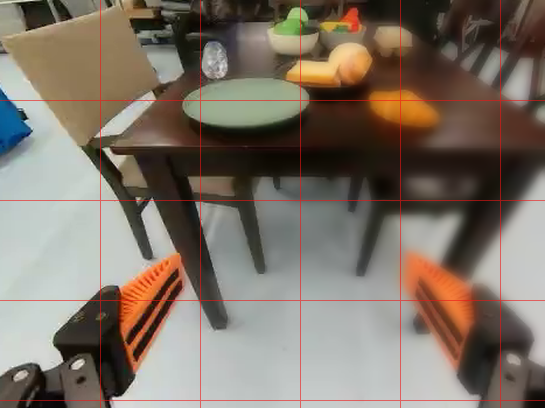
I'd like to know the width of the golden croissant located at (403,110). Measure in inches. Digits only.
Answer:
2.6
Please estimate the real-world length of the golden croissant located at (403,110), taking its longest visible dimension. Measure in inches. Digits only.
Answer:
4.4
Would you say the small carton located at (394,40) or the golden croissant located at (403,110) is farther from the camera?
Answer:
small carton
